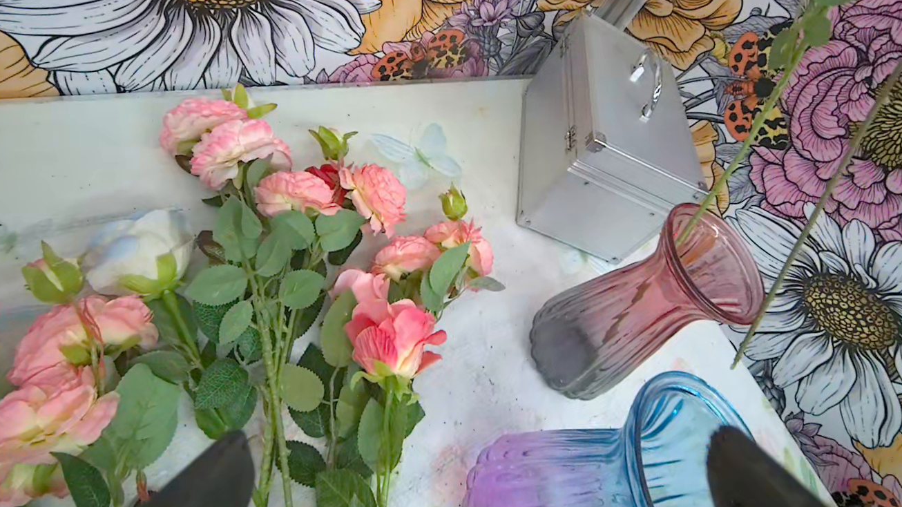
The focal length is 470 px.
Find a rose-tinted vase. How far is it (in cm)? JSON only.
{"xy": [604, 324], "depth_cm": 42.9}
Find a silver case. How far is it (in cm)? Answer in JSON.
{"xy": [608, 166], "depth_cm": 50.3}
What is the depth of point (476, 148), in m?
0.635
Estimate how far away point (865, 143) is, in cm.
55.7
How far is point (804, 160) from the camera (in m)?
0.608
